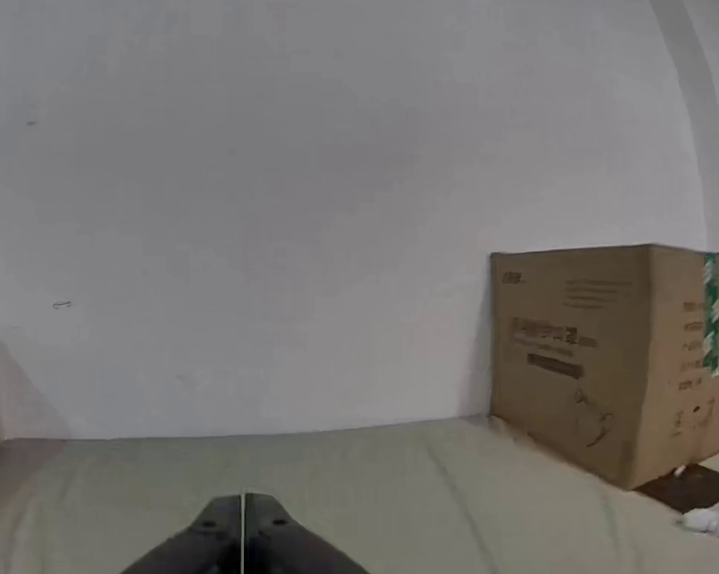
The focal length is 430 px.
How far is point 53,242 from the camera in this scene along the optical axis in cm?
94.1

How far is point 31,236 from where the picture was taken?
0.919 m

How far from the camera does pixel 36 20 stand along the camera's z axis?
0.892m

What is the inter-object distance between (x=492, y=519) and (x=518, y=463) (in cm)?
26.8

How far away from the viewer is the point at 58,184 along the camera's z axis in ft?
3.089

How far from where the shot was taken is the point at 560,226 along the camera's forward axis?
4.614 ft

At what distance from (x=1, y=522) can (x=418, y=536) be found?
2.459ft

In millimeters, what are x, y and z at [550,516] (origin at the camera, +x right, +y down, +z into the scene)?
(378, 399, 679)

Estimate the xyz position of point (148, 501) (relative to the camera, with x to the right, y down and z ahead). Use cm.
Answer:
(-39.1, 42.0, 68.1)

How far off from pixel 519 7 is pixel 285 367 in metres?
1.555

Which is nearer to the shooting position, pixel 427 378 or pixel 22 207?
pixel 22 207

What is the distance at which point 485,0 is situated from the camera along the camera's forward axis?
1.325m

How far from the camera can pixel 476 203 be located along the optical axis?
130.3 cm

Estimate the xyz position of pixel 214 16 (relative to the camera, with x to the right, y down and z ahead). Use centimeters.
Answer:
(-37.2, -81.8, 106.1)

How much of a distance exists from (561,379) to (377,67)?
998 millimetres

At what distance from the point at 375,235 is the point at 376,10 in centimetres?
73.7

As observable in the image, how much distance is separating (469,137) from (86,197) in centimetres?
114.6

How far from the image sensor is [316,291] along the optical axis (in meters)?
1.158

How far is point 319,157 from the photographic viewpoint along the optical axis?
45.49 inches

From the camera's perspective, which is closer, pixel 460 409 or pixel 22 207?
pixel 22 207
